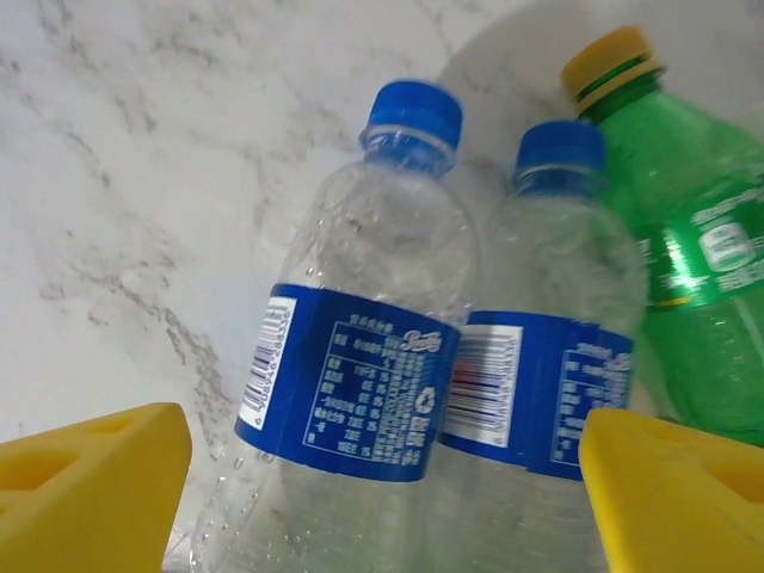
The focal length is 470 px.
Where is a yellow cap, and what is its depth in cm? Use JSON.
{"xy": [624, 47], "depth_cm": 16.1}
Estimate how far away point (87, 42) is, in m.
0.15
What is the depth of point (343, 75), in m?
0.17
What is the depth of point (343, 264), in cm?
12.2
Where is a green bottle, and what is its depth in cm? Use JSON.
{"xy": [685, 170], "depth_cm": 14.8}
